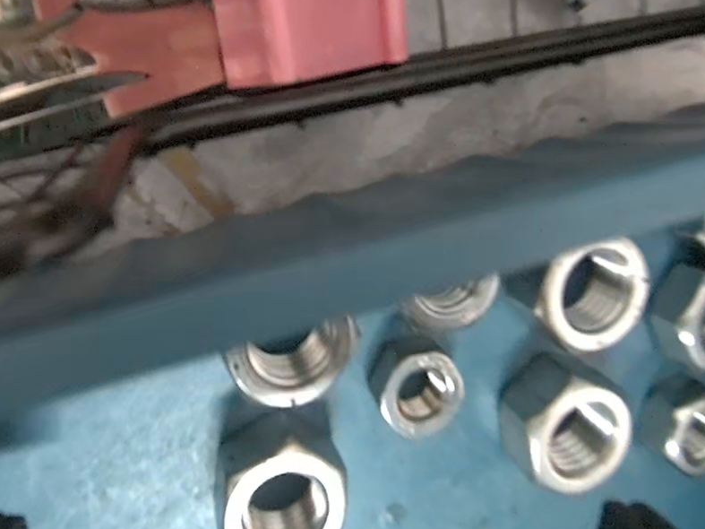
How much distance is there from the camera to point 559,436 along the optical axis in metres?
0.142

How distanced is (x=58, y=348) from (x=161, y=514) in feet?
0.287

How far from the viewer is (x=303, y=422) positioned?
0.125 m

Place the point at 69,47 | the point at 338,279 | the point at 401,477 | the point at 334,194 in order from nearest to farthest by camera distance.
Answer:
the point at 338,279 < the point at 69,47 < the point at 334,194 < the point at 401,477

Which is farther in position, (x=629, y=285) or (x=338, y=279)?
(x=629, y=285)

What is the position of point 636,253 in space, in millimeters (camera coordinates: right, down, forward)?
(58, -3, 129)

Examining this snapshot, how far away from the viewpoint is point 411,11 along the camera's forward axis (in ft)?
0.353

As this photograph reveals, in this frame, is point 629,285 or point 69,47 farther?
point 629,285

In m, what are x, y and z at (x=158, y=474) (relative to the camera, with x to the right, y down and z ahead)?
(-0.038, 0.037, 0.120)

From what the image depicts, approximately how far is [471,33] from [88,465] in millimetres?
105

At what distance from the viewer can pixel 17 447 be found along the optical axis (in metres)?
0.110

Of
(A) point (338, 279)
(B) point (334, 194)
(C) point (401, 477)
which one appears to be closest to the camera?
(A) point (338, 279)

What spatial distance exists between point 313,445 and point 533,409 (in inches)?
1.85

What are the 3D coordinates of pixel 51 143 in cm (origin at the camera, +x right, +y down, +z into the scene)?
(-4.0, -1.5, 7.6)

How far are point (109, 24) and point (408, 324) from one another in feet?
0.259

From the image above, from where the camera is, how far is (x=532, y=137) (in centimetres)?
12.6

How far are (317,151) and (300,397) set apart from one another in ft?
0.141

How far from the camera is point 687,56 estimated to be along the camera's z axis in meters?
0.132

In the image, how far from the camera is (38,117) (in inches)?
2.91

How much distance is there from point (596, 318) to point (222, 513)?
83 mm

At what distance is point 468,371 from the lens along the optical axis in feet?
0.446

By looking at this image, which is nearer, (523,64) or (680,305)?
(523,64)

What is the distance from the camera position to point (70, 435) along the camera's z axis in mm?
112
